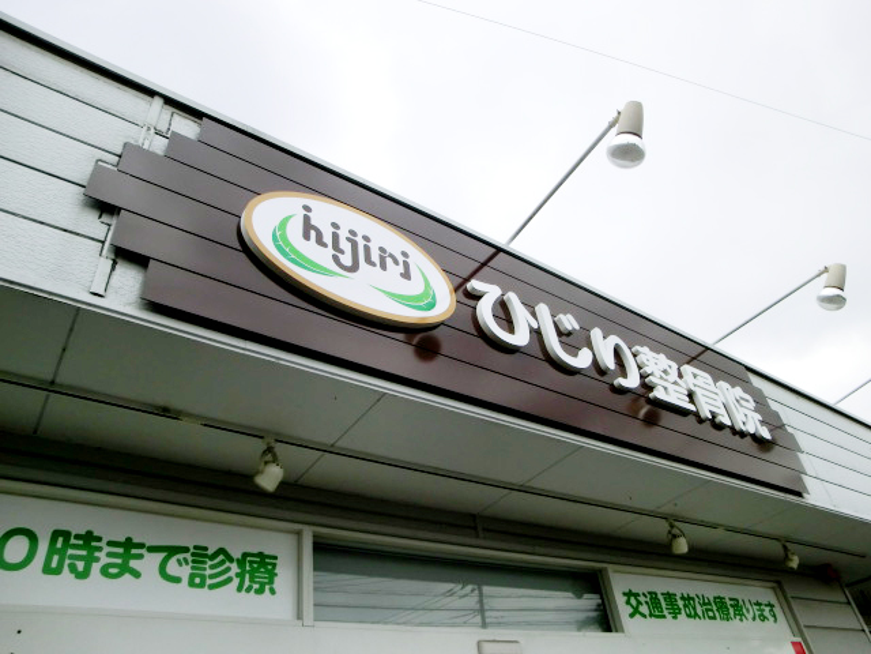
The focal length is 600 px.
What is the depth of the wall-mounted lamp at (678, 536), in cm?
319.7
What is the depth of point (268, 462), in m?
1.989
